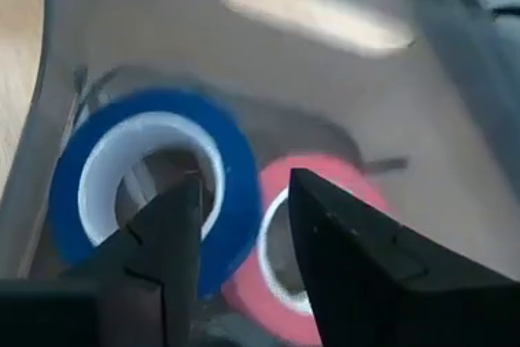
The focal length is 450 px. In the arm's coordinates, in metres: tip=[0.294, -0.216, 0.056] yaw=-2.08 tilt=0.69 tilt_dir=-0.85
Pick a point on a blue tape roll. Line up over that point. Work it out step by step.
Blue tape roll: at (161, 120)
Going straight down, the gripper lands at: (229, 191)
Offset right in the picture ≈ -0.018 m
Offset up in the picture ≈ 0.021 m
Picture right, in the arm's axes = (cos(yaw), sin(yaw)) = (cos(-2.08), sin(-2.08)) = (-0.487, -0.873)
Picture up, in the arm's axes = (-sin(yaw), cos(yaw)) = (0.873, -0.487)
Move = offset right × picture right + offset up × picture up = -0.018 × (-0.487, -0.873) + 0.021 × (0.873, -0.487) = (0.027, 0.005) m
New position = tip + move = (0.294, -0.216) + (0.027, 0.005) = (0.321, -0.211) m
Length of the move = √(0.027² + 0.005²) = 0.027 m
Lined up to begin with (within 0.02 m)? 0.027 ≥ 0.02, so no
